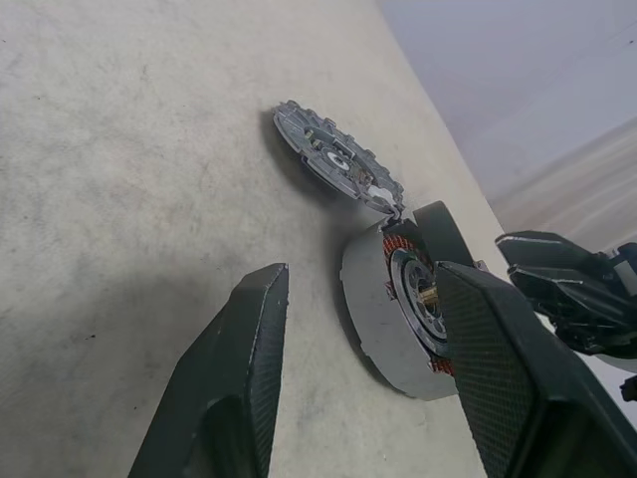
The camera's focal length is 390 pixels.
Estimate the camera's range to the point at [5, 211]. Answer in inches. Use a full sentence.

In camera coordinates, the point at [5, 211] has a depth of 4 in.

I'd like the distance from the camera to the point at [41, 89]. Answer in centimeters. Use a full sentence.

The point at [41, 89] has a depth from the camera of 11 cm.

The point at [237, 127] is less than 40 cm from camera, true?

yes

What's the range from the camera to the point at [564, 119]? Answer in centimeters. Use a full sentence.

From the viewpoint of this photo, the point at [564, 119] is 91 cm away.

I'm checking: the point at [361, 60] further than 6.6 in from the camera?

yes

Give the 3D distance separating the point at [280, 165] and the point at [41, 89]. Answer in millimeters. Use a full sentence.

The distance separating the point at [280, 165] and the point at [41, 89] is roughly 96 mm.

